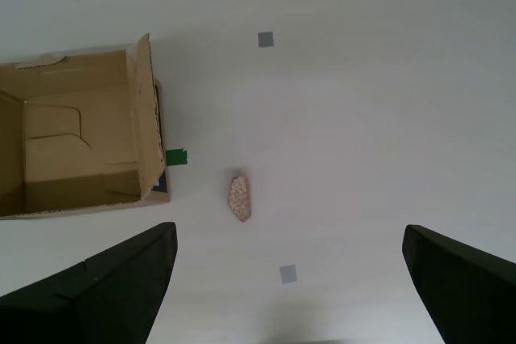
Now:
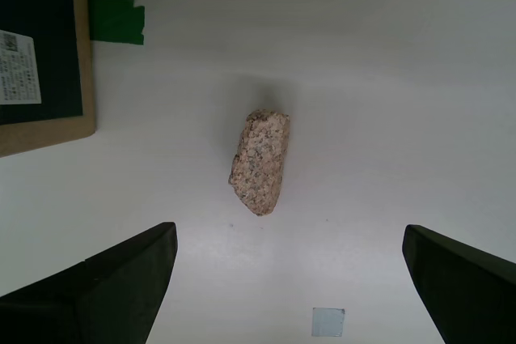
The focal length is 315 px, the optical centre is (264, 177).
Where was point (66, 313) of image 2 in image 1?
on the gripper
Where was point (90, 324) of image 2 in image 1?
on the gripper
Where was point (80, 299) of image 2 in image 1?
on the gripper
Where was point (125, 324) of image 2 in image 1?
on the gripper
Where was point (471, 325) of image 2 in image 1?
on the gripper
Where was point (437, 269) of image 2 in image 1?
on the gripper
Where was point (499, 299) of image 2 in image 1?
on the gripper
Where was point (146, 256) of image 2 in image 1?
on the gripper
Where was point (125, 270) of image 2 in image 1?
on the gripper
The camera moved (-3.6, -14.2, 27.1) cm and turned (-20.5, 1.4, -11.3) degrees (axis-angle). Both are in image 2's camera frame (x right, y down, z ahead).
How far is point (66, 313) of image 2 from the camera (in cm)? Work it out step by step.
In image 1: it moves with the camera, so can't triangulate
Estimated depth ≈ 5.6 cm
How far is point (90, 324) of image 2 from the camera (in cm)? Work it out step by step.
In image 1: it moves with the camera, so can't triangulate
Estimated depth ≈ 6.2 cm
